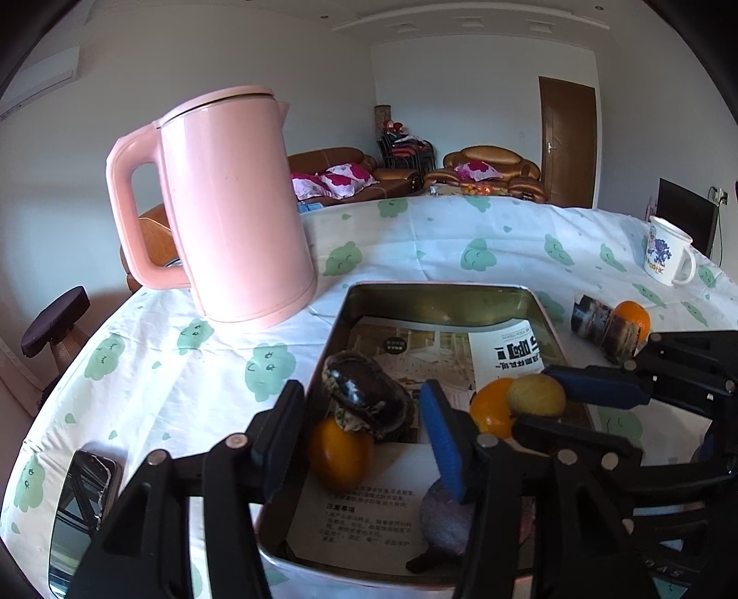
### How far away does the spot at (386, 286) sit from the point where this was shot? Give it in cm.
22.3

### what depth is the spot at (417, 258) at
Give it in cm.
34.7

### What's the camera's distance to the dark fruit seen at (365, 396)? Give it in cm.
11.7

